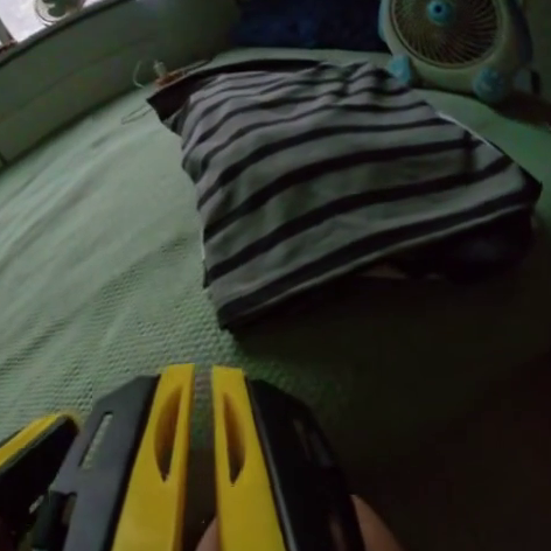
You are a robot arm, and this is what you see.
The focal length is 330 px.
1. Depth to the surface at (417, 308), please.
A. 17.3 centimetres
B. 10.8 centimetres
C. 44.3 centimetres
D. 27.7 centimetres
D. 27.7 centimetres
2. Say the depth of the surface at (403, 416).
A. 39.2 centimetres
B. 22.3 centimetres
B. 22.3 centimetres
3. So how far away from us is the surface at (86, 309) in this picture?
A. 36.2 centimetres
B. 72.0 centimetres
A. 36.2 centimetres
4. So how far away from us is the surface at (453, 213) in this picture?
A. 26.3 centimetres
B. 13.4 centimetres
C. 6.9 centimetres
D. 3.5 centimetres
A. 26.3 centimetres
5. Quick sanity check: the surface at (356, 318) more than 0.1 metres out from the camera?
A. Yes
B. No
A. Yes
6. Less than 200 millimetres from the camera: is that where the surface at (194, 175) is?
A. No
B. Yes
A. No
